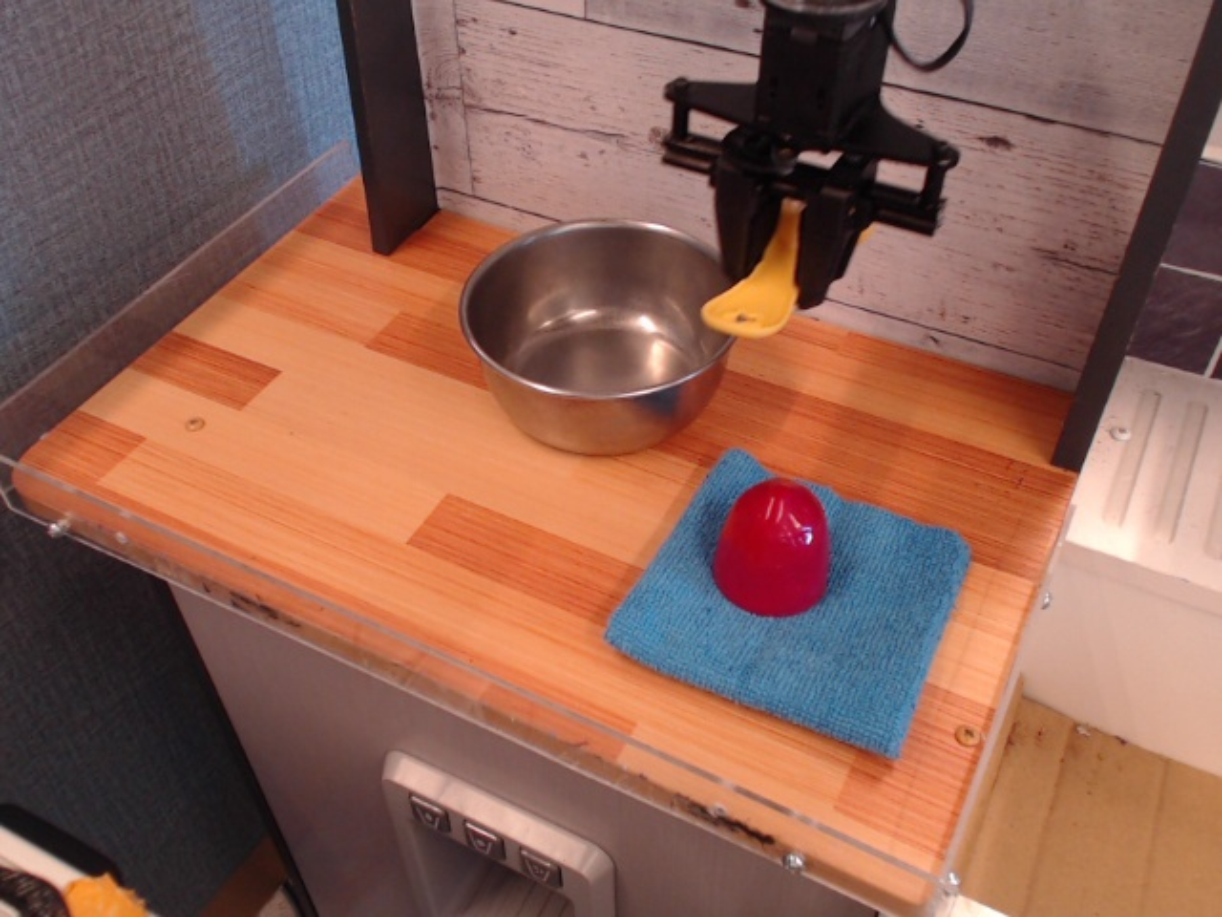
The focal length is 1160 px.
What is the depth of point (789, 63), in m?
0.36
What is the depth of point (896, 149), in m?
0.37
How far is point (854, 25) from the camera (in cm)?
34.5
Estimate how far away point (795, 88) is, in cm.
36.9
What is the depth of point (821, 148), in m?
0.38
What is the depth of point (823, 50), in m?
0.36
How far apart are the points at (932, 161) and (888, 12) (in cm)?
5.2
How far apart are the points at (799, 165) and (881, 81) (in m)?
0.04
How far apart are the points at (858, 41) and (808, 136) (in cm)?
3.3
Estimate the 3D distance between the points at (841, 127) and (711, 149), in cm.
5.1
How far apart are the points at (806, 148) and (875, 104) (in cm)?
3.5
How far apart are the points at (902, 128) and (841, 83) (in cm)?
3.3
